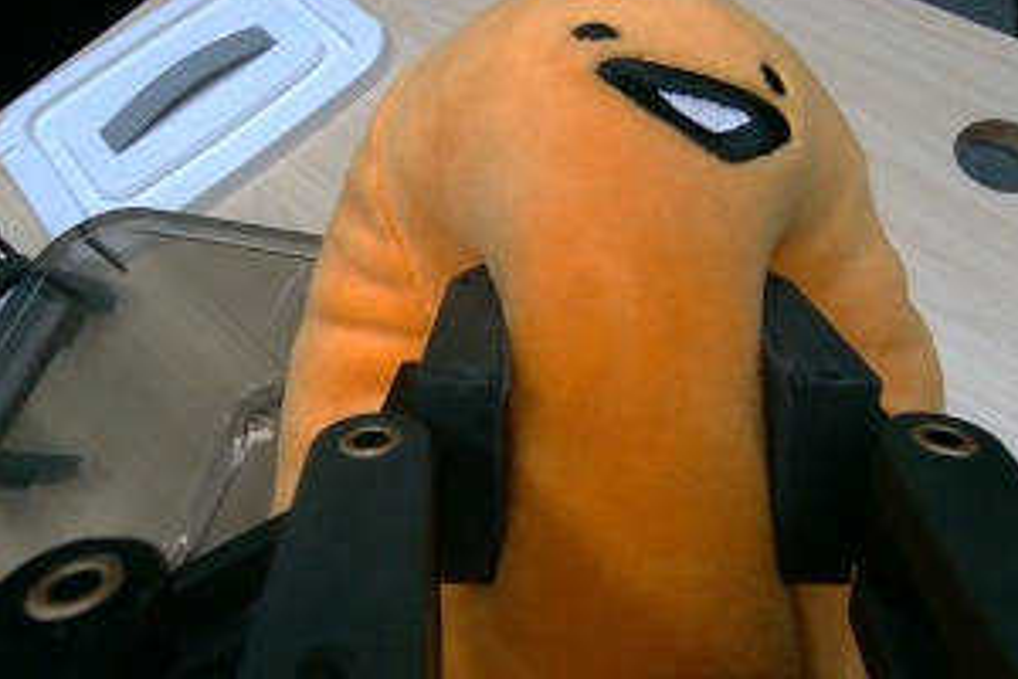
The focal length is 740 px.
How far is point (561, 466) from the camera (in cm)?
8.0
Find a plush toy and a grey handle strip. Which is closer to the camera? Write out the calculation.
Plush toy: pixel (609, 154), depth ≈ 8.4 cm
Grey handle strip: pixel (246, 42), depth ≈ 49.2 cm
Comparison: 8.4 < 49.2
Answer: plush toy
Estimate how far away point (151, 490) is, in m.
0.365
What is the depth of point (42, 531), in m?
0.353
